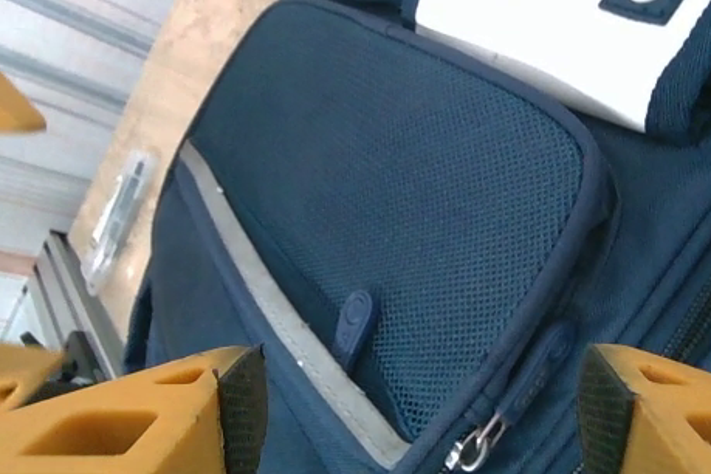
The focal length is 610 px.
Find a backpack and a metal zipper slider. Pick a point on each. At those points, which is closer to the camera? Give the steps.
Backpack: at (570, 92), depth ≈ 17.7 cm
Metal zipper slider: at (468, 456), depth ≈ 15.5 cm
Comparison: 15.5 < 17.7
Answer: metal zipper slider
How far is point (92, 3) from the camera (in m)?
0.669
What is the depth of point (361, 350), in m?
0.189
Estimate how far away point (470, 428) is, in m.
0.156
